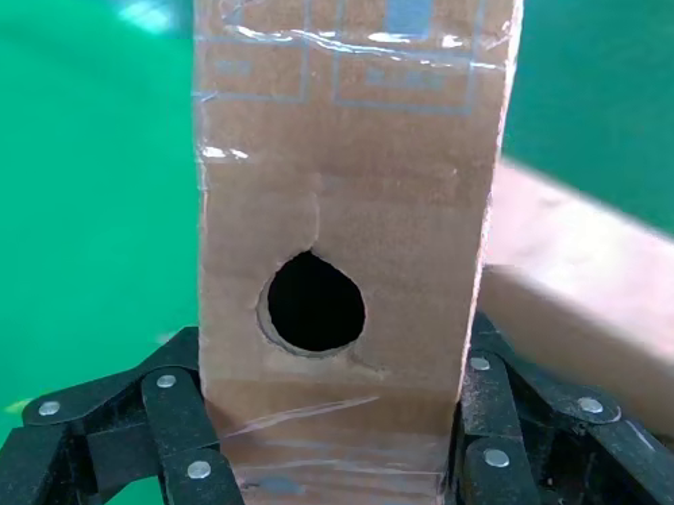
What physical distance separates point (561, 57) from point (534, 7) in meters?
0.056

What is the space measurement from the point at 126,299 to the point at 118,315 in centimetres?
1.7

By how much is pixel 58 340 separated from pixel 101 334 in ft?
0.136

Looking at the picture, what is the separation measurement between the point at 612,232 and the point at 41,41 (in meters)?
0.574

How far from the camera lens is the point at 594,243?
0.559m

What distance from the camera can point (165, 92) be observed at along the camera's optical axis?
566 mm

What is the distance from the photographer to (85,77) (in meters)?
0.568

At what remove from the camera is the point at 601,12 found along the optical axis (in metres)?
0.590

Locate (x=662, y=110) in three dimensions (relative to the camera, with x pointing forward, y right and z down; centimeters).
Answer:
(58.1, 31.1, -13.6)

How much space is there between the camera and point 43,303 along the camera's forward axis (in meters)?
0.539

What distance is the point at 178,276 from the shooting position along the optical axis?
1.790ft

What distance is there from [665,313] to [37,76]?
25.10 inches

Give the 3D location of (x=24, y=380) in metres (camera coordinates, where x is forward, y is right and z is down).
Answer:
(0.528, -0.290, 0.119)

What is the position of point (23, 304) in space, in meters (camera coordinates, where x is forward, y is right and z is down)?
(0.537, -0.294, 0.049)

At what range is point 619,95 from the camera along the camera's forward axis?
1.904 feet

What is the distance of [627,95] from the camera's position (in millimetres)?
581

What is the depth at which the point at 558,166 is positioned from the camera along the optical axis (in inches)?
22.44

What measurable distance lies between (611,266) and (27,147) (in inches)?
22.19
